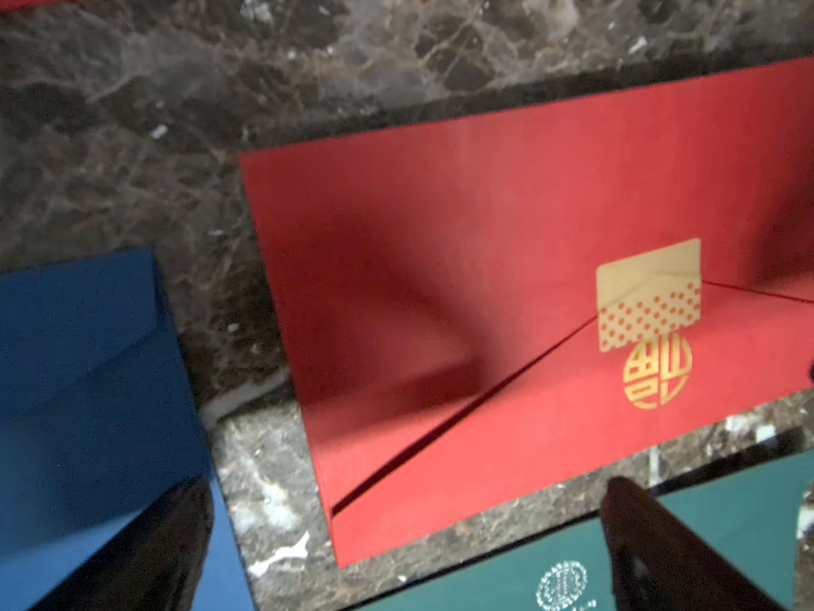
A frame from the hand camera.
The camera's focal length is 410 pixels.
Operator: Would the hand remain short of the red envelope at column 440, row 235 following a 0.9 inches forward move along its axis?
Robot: Yes.
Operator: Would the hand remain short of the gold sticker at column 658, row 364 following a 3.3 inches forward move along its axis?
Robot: No.
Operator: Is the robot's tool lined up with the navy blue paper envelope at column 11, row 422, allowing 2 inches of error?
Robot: No.
